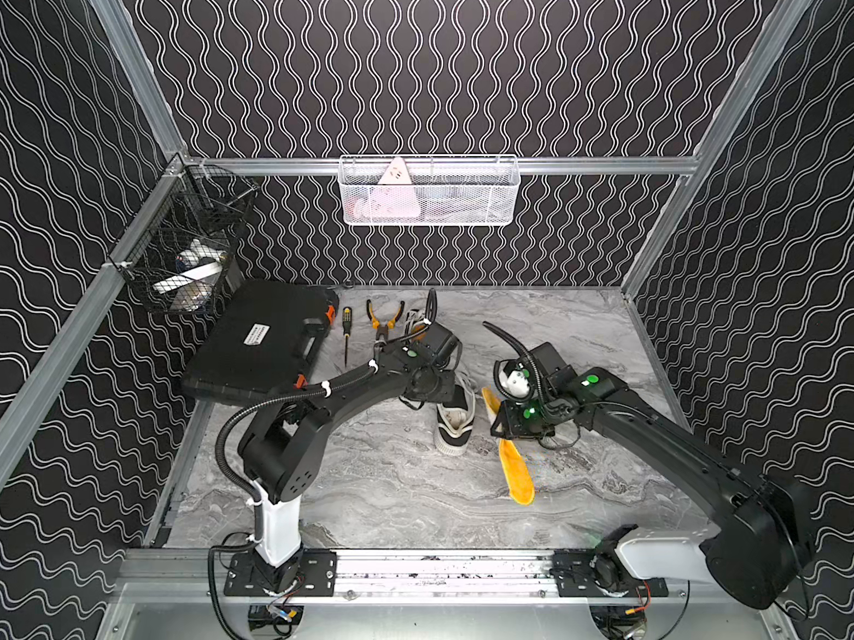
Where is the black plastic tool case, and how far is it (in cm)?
(259, 347), 102.0 cm
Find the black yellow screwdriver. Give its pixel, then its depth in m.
(347, 311), 1.135 m
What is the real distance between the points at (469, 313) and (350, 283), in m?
0.376
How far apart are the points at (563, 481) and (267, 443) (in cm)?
64.8
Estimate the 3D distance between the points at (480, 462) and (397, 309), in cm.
48.5
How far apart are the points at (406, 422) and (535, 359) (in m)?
0.413
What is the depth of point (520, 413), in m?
0.708
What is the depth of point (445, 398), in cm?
81.3
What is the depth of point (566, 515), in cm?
83.2
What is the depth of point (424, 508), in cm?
84.0
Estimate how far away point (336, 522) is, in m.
0.823
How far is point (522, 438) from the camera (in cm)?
70.8
